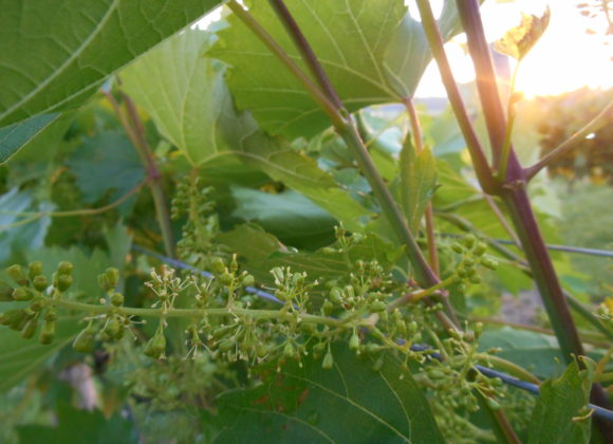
Measured across, the green vine stem at [428, 207] comes to 0.002 m.
The depth of the metal wire at [415, 347] is 0.238 m.
From the camera's viewpoint, the farther of the vine stem at [196, 312] and the green vine stem at [428, 207] is the green vine stem.
